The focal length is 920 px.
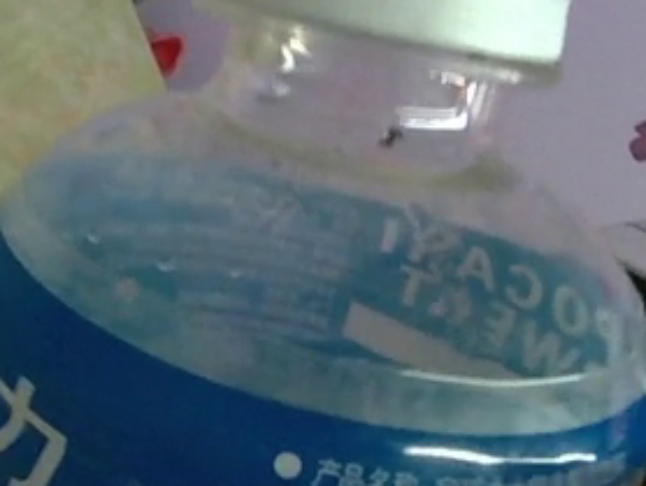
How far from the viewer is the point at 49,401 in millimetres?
65

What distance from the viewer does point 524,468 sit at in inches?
2.72

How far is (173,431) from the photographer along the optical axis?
6.3 centimetres

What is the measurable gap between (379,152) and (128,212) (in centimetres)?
2.3

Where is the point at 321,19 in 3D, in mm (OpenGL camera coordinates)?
(0, 18, -75)

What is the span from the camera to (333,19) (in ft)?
0.245

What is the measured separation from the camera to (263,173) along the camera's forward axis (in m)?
0.077

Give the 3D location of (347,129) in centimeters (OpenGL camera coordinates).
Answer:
(0.2, 1.0, -8.0)

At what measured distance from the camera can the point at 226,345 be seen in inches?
2.56

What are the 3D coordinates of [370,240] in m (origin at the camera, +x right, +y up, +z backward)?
(0.004, 0.000, -0.075)

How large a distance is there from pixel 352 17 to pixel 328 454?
34mm

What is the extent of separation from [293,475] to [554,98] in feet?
2.164

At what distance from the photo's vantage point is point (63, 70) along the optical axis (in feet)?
1.926

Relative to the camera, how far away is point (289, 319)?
68 millimetres

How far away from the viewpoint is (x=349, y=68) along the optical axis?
0.255 ft

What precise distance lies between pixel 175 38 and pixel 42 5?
21.1 centimetres
